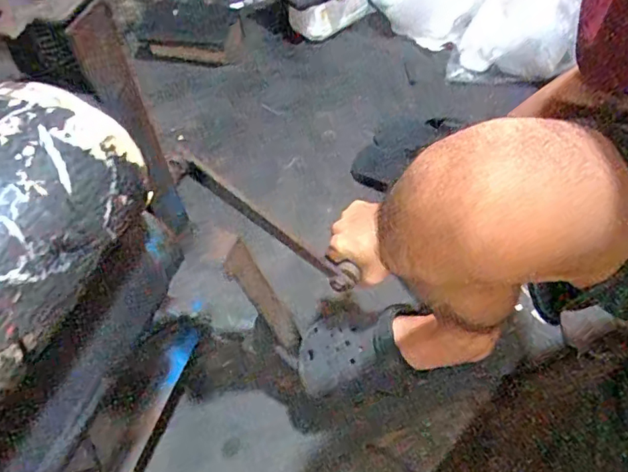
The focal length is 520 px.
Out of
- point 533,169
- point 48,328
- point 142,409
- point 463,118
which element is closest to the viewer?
point 533,169

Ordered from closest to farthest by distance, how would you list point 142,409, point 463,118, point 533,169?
point 533,169 → point 142,409 → point 463,118

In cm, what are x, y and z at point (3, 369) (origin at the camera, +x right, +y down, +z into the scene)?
(-17.9, 7.7, 30.1)

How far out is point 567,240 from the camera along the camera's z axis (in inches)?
12.22

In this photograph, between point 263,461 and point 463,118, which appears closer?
point 263,461

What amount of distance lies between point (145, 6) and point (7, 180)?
1.204 m

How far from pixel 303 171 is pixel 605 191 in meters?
0.750

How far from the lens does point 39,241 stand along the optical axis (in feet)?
1.034

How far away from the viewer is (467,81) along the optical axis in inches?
43.15

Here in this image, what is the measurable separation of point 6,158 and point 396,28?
3.615ft

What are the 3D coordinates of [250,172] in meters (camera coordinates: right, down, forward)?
(-0.121, -0.121, 0.997)

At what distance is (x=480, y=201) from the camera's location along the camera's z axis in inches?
11.27

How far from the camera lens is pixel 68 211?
33.0 centimetres

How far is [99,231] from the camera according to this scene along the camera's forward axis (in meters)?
0.352

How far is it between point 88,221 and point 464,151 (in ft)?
0.791

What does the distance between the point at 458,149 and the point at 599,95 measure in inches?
8.85

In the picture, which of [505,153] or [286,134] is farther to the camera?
[286,134]

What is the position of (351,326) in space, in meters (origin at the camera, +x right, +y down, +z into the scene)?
(0.049, 0.117, 0.675)

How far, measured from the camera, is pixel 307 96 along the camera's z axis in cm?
114.2

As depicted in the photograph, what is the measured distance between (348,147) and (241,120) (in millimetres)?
239

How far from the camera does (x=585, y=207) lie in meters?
0.308

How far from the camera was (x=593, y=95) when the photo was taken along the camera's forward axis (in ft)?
1.478
